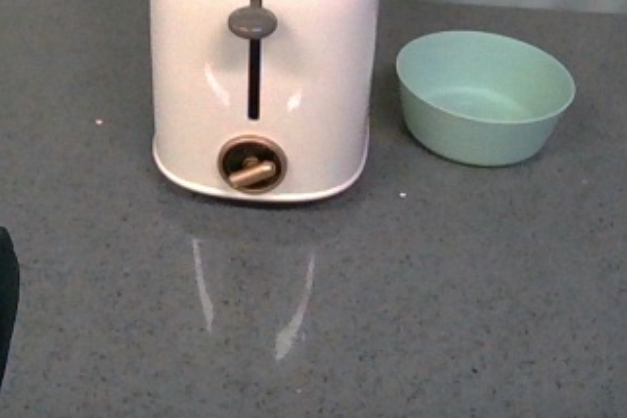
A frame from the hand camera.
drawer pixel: not visible
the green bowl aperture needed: 11.5 cm
